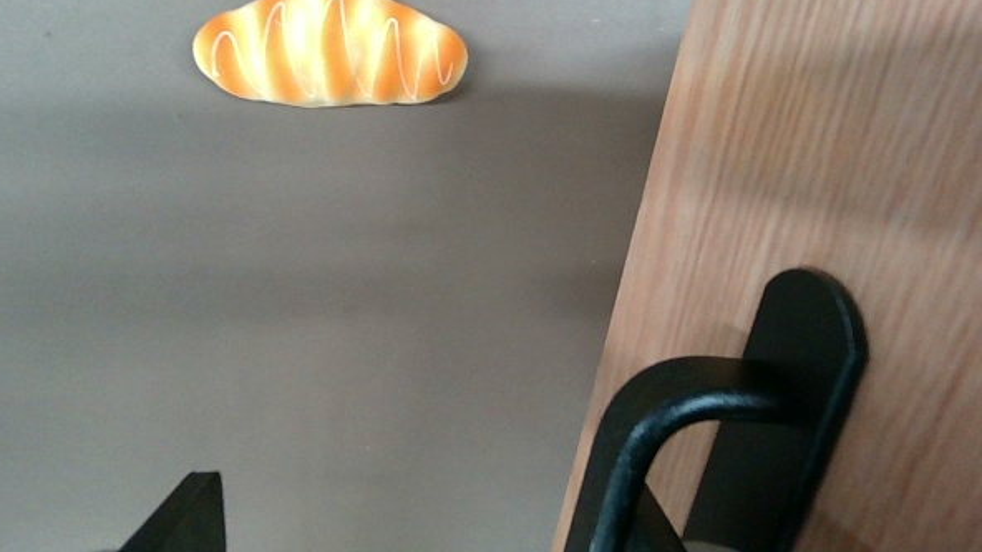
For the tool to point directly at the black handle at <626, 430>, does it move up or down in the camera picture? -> Up
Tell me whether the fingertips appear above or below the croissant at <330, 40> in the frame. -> Below
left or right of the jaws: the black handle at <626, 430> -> Right
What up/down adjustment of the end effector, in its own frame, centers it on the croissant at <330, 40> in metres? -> Up by 0.124 metres
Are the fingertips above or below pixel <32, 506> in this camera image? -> Above
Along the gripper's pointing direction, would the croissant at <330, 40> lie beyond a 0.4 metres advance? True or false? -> False
